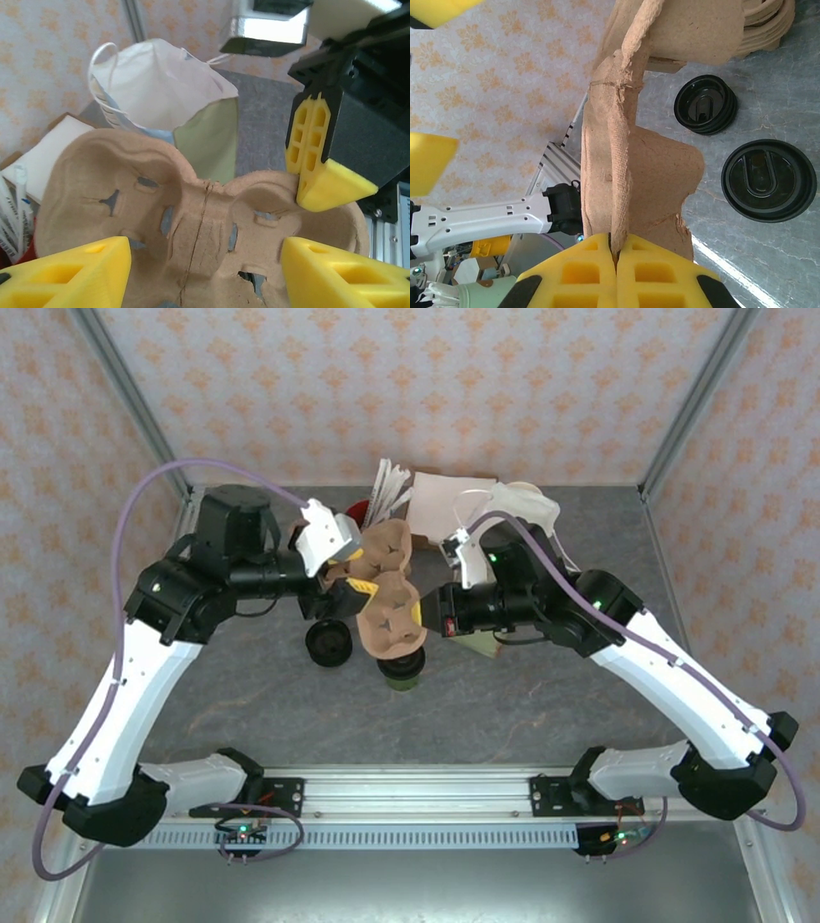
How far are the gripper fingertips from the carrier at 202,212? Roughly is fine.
Roughly 5 centimeters.

